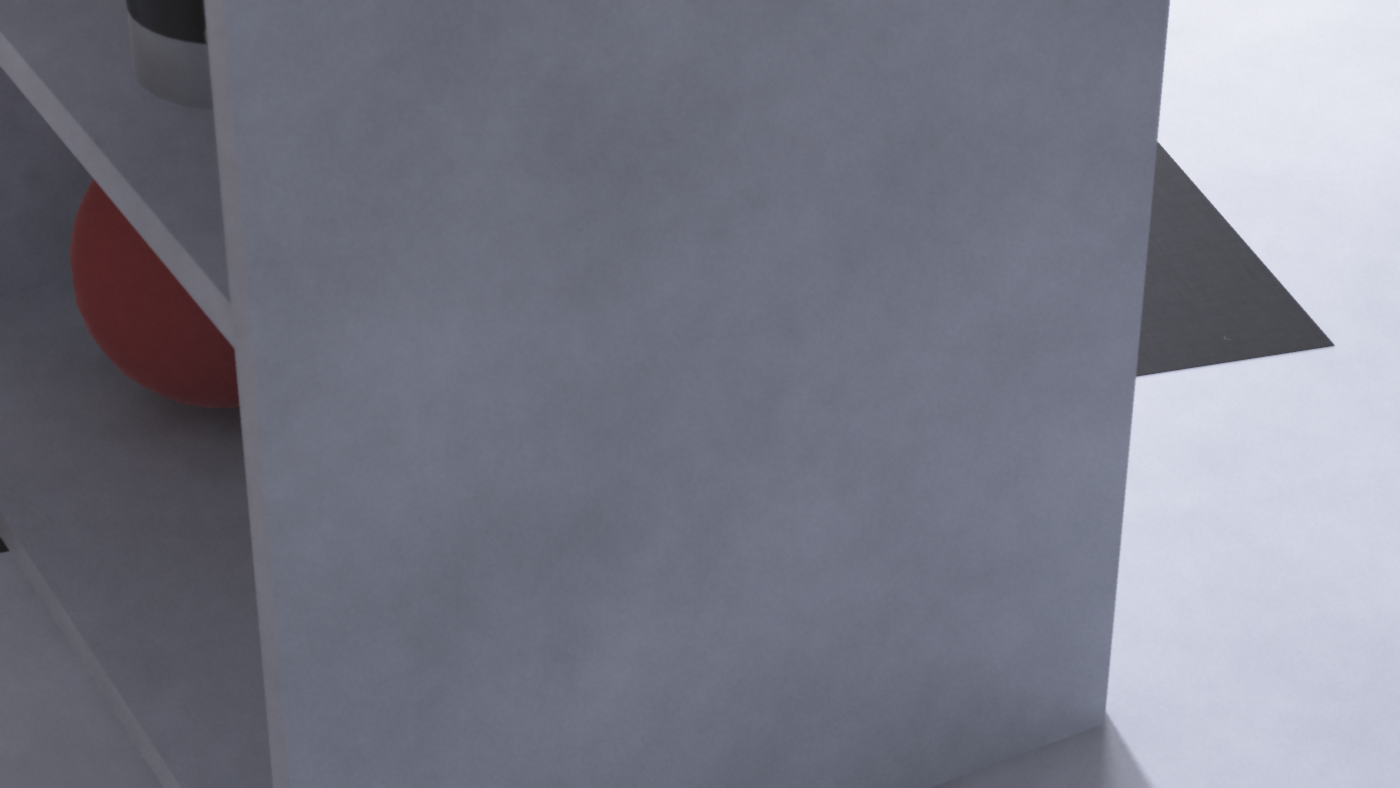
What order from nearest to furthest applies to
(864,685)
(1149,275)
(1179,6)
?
(864,685)
(1149,275)
(1179,6)

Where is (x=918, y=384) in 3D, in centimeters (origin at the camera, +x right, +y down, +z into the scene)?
(4.6, -0.2, 66.9)

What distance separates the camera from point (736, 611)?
26.54 inches

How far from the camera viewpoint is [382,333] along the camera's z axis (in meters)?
0.593

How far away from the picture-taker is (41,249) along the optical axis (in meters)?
0.898

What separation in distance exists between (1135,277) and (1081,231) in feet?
0.072

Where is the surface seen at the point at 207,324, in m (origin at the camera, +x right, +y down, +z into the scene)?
(-0.125, -0.018, 0.807)

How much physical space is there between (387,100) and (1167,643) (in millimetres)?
294

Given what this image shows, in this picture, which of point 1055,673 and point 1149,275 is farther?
point 1149,275

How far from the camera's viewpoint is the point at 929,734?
72.4cm

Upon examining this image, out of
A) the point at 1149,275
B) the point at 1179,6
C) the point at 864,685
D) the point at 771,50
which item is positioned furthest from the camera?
the point at 1179,6

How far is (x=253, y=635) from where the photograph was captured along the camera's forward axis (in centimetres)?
76.5

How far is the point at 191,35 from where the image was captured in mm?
644

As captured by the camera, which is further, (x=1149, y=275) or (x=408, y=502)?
(x=1149, y=275)

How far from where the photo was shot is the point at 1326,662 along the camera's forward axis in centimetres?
77.4

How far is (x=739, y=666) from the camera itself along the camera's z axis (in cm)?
68.3

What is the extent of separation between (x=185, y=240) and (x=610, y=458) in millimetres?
95

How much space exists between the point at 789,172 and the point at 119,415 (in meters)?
0.286

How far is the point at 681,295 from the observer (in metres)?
0.625

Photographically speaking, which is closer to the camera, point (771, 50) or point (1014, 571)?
point (771, 50)

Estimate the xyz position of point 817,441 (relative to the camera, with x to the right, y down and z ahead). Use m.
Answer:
(0.024, 0.010, 0.662)

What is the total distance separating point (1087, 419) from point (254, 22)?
9.16 inches

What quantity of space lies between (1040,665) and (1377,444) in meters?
0.169
